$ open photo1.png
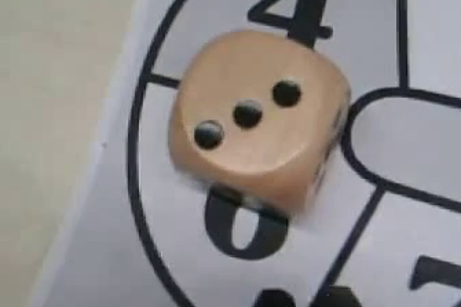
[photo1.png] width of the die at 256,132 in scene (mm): 31
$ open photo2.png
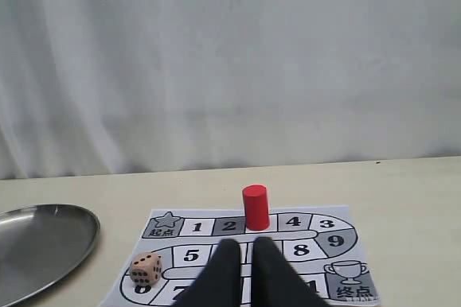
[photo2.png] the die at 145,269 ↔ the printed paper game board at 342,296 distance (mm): 218
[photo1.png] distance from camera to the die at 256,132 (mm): 123
